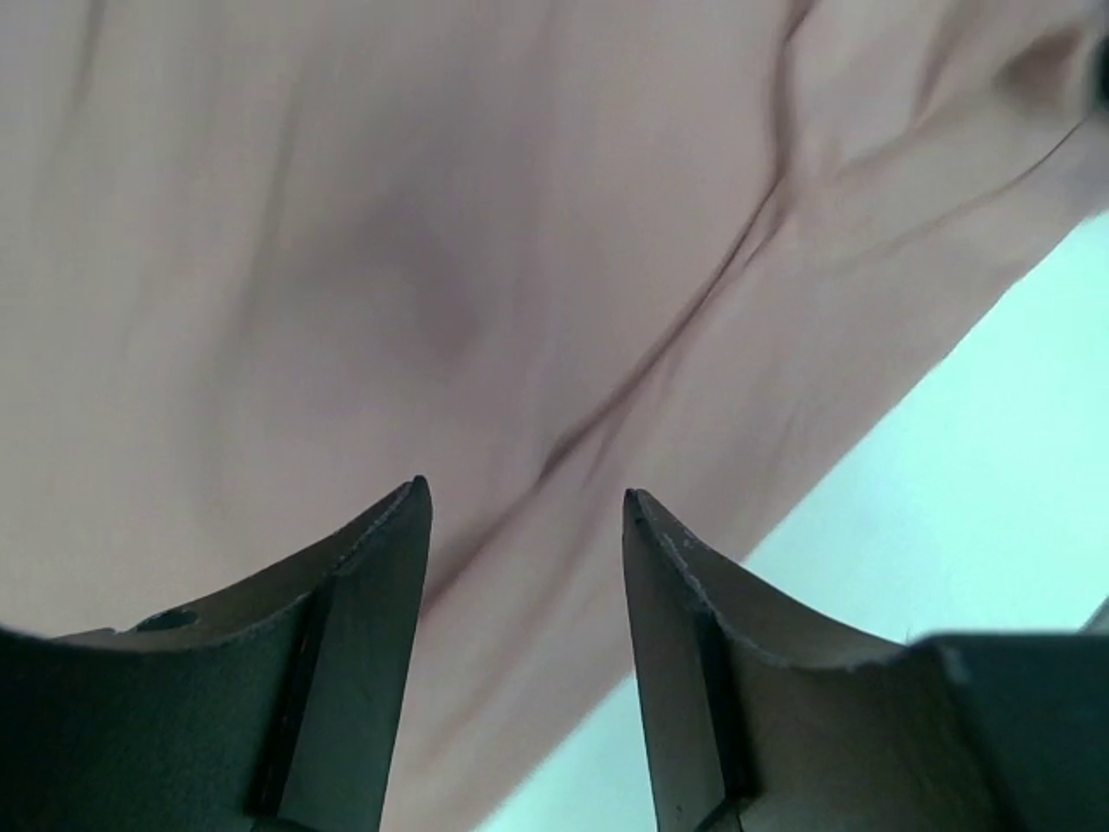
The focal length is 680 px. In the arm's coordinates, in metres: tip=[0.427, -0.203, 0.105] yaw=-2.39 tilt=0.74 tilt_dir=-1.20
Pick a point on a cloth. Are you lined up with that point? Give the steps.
Cloth: pixel (541, 255)
Where the gripper would land if lowered straight down: (452, 421)
Offset right in the image ~ 0.031 m
Offset up in the image ~ 0.056 m
Image right, in the arm's axes = (cos(yaw), sin(yaw)) = (cos(-2.39), sin(-2.39)) = (-0.731, -0.683)
Image up, in the arm's axes = (-sin(yaw), cos(yaw)) = (0.683, -0.731)
Move = offset right * image right + offset up * image up = 0.031 * (-0.731, -0.683) + 0.056 * (0.683, -0.731) = (0.016, -0.062) m
Target = tip + move = (0.427, -0.203) + (0.016, -0.062) = (0.443, -0.265) m
Distance to move = sqrt(0.016**2 + (-0.062)**2) = 0.064 m
Lined up (within 0.02 m)? 0.064 >= 0.02, so no
